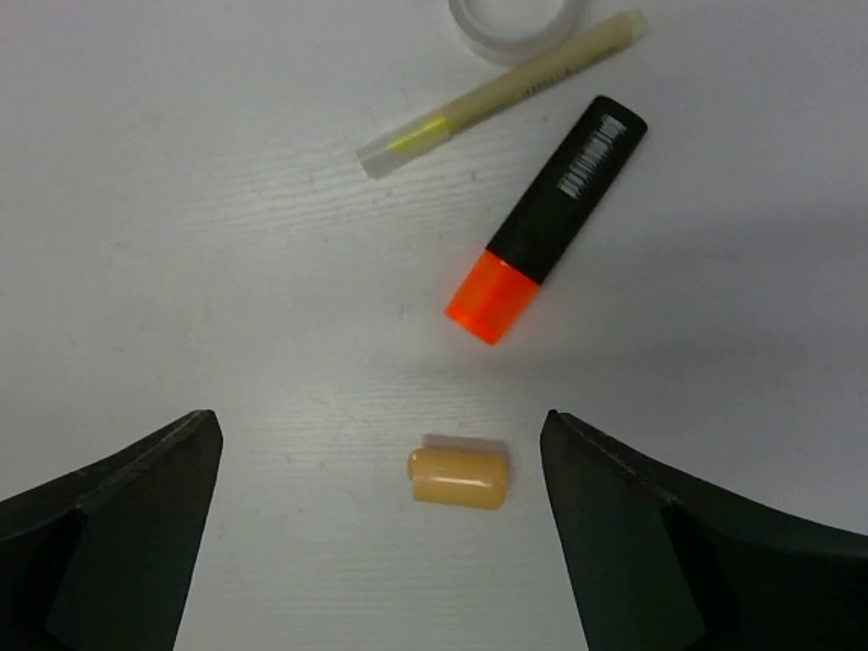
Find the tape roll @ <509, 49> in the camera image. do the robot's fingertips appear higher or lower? lower
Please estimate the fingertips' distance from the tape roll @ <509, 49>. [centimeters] 16.5 centimetres
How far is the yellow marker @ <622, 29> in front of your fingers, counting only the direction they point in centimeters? 15.5 centimetres
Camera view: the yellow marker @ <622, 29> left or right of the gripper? right
